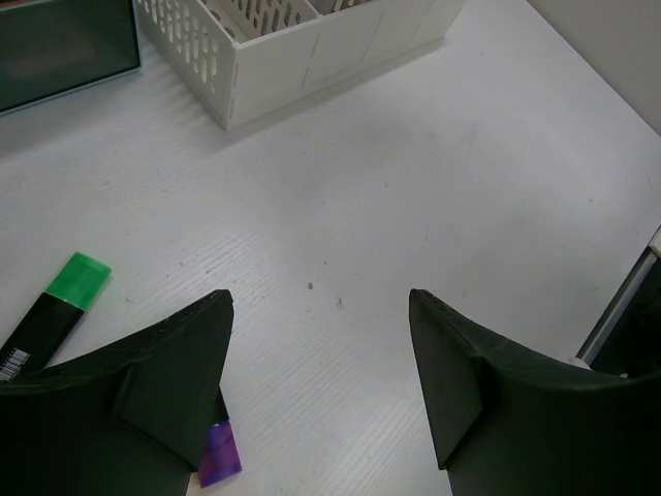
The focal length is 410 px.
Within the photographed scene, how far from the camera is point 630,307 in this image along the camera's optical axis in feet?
1.378

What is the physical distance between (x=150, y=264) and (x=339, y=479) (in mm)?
201

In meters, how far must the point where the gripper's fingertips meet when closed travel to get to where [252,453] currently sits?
0.169

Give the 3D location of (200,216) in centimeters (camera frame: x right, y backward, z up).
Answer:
(-10.3, -31.5, 2.9)

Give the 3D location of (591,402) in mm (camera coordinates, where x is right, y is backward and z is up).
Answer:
(29, -44, -17)

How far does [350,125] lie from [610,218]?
0.329m

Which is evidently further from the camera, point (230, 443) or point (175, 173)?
point (175, 173)

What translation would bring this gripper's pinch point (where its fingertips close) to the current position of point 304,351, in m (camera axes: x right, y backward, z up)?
(-0.016, -0.151, -0.056)

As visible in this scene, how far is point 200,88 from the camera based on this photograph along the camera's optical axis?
0.341 m

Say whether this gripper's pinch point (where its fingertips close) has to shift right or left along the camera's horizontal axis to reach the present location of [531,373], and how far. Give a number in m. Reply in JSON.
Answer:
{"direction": "right", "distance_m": 0.040}

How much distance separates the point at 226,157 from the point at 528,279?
306mm

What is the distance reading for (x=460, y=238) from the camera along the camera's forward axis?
38.8 cm

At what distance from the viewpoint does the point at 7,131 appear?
29.2 cm

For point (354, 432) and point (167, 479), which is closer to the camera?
point (167, 479)

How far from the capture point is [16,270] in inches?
10.28

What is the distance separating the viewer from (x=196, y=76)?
335mm

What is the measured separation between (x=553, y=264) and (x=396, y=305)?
0.630ft

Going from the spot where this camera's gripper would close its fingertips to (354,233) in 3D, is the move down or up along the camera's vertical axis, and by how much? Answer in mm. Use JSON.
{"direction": "up", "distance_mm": 34}

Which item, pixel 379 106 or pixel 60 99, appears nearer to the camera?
pixel 60 99

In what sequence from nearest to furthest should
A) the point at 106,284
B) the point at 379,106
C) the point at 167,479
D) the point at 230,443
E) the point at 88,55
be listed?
the point at 167,479
the point at 230,443
the point at 106,284
the point at 88,55
the point at 379,106

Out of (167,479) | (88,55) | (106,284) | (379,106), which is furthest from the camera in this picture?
(379,106)

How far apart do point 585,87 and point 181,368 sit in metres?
0.660

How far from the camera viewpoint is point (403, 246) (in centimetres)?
36.3

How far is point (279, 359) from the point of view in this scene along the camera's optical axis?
293 mm

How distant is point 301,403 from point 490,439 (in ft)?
0.761

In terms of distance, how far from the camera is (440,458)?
106 mm

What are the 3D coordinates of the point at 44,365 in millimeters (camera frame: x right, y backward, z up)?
(-175, -242, -68)
